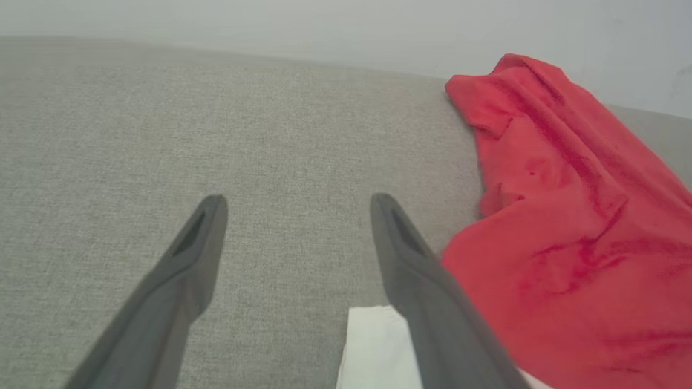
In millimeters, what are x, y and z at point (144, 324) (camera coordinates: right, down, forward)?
(-36, 24, 63)

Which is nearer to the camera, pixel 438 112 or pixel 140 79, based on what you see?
pixel 140 79

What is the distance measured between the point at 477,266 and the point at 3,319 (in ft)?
0.84

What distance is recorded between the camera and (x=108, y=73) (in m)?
0.32

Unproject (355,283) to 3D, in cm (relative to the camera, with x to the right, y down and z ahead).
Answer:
(0.5, 5.3, 22.1)

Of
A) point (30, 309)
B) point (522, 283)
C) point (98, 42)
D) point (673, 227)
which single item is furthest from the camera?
point (98, 42)

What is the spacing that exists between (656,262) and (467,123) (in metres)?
0.18

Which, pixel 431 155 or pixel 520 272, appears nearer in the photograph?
pixel 520 272

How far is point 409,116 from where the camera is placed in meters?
0.36

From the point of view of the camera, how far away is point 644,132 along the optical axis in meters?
0.46

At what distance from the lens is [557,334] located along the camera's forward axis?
212 mm

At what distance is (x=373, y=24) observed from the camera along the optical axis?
1.823 feet

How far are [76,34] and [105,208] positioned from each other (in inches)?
18.25

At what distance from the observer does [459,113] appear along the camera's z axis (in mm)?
386

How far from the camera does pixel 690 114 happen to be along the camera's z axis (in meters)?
0.76

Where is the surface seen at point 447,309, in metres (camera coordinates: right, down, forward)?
(0.018, 0.021, 0.069)

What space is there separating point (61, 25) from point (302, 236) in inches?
21.88

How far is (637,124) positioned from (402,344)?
1.529ft

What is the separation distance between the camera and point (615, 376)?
0.20 meters

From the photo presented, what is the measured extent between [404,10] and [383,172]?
0.37m

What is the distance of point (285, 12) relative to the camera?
52.6cm

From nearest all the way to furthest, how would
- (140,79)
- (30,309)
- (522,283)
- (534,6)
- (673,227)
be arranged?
(30,309) < (522,283) < (673,227) < (140,79) < (534,6)

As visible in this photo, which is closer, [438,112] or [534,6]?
[438,112]
